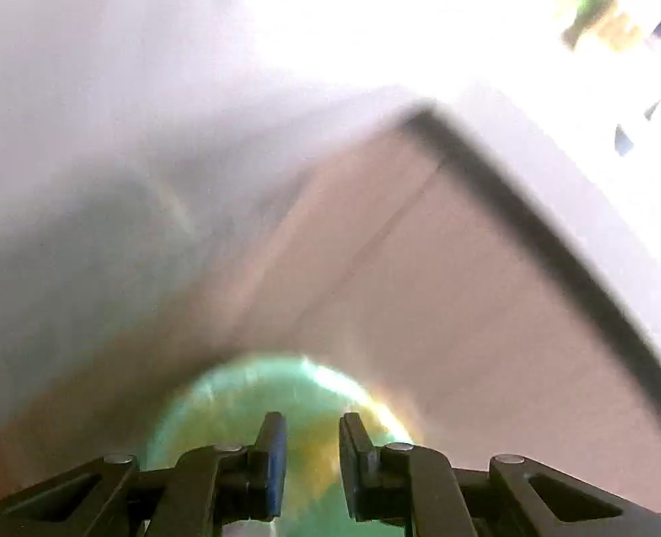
[request] please estimate depth for the spot at pixel 570,99
Measure in cm. Number only.
[reply] 51.1
[request] Tell me the distance from the camera to the spot at pixel 360,472. Measure in cm. Number only.
[reply] 10.2
[request] How far would I have to move to get from the spot at pixel 292,60 to the spot at pixel 360,472 in a straight line, in cm? Number only.
[reply] 19.4
[request] How far into the scene is the spot at pixel 561,167, counting from the camera, in cm? Number only.
[reply] 35.1
[request] How much distance separates the camera from the spot at pixel 84,162, in cm? Number only.
[reply] 13.8
[request] please estimate depth for the spot at pixel 292,60
Measure in cm. Number only.
[reply] 22.8
[request] Can you tell me which is farther away, the spot at pixel 104,74 or the spot at pixel 647,418?
[reply] spot at pixel 647,418
